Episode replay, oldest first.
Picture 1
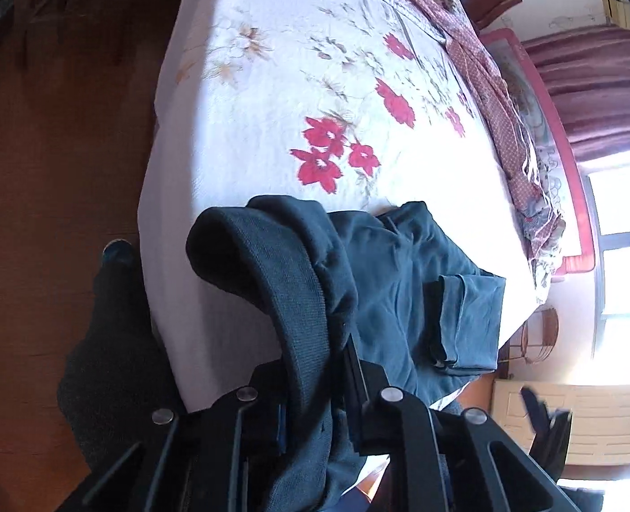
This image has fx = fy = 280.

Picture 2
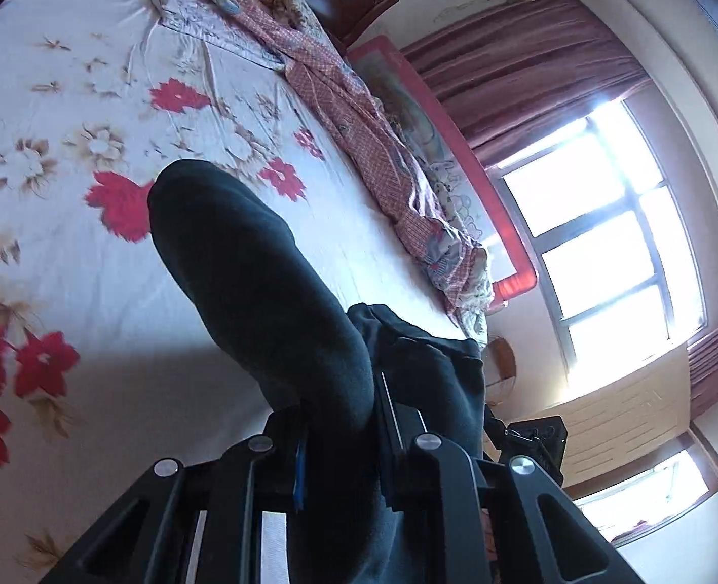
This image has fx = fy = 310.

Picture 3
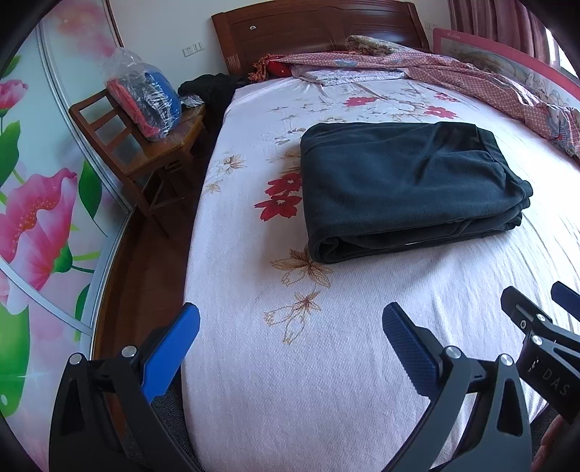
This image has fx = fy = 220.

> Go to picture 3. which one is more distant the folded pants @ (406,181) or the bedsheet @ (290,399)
The folded pants
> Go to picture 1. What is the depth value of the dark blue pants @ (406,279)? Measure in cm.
30.5 centimeters
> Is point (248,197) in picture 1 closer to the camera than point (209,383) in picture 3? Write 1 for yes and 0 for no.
0
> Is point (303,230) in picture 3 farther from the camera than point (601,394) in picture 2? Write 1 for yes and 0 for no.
0
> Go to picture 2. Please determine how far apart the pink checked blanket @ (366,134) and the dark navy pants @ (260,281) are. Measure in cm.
89.7 centimeters
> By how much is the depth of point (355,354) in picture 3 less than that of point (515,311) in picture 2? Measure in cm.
187.0 centimeters
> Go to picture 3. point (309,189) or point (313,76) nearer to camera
Point (309,189)
